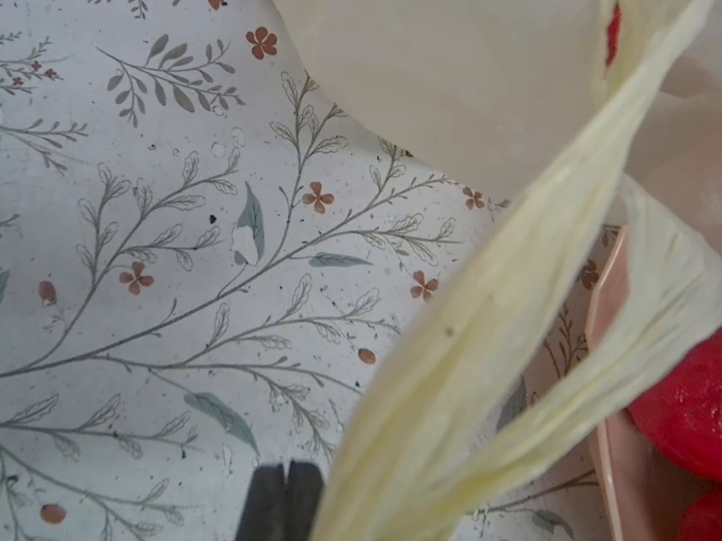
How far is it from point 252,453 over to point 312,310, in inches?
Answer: ~2.3 in.
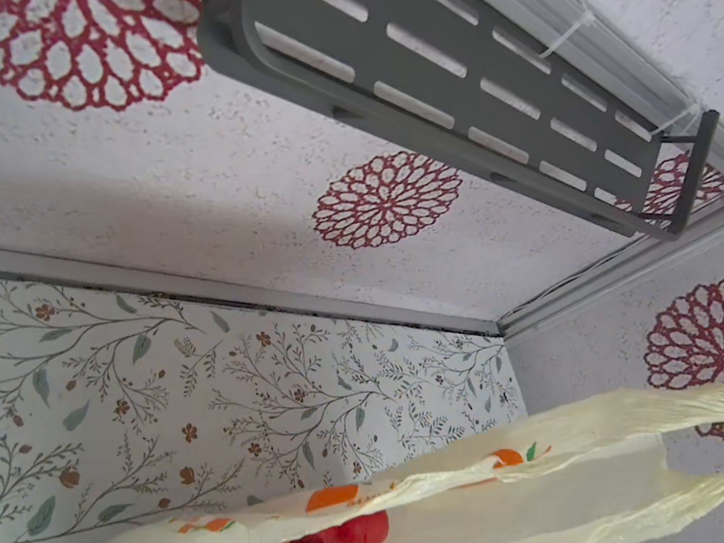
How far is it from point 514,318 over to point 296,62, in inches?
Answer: ~31.0 in.
